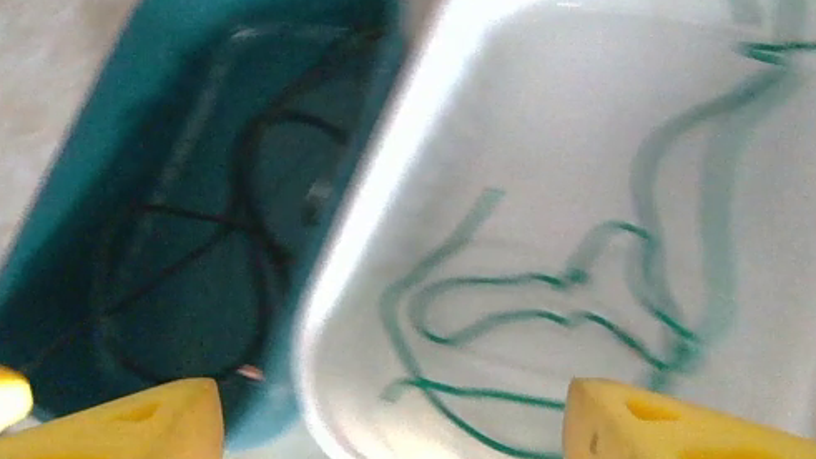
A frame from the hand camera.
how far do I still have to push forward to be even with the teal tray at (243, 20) 314 millimetres
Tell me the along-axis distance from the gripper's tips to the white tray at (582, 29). 246 millimetres
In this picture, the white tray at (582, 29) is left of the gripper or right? Right
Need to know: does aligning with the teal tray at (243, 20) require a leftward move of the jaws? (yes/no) Yes
